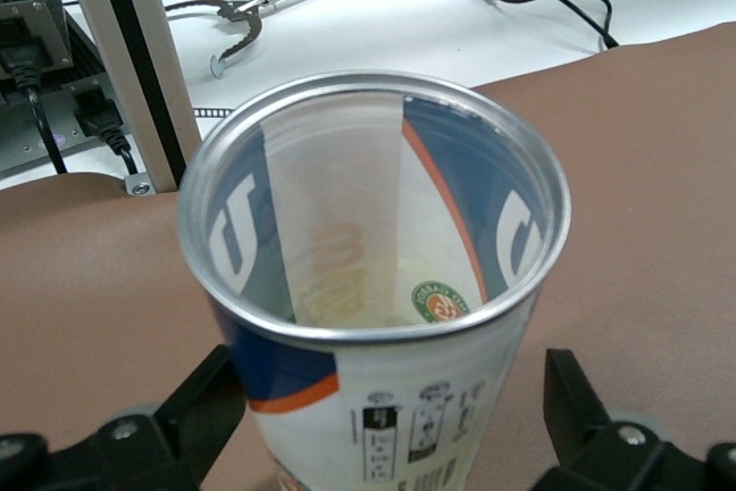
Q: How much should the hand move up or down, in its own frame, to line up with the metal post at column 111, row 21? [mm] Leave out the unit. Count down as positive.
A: -141
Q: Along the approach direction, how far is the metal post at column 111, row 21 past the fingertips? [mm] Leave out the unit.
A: 125
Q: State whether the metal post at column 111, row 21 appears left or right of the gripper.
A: left
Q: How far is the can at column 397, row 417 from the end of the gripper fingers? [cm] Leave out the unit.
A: 7
